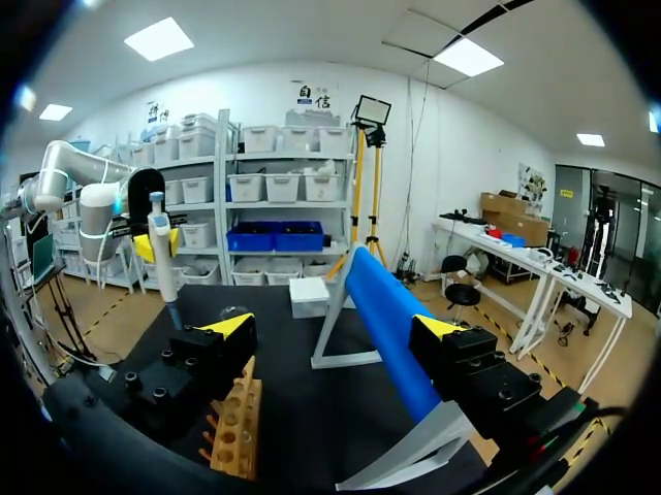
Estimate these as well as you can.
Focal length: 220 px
What is the distance between the camera and pixel column 416, row 220 (feet)?
8.6 feet
distance pixel column 398, row 71 and pixel column 404, row 164
Use feet.
4.1 feet
I want to know how far pixel column 229, row 129 is from the camera. Use feet.
5.6 feet
Please tell me the depth of pixel column 404, row 164 as seen from the camera. Use feet.
7.9 feet
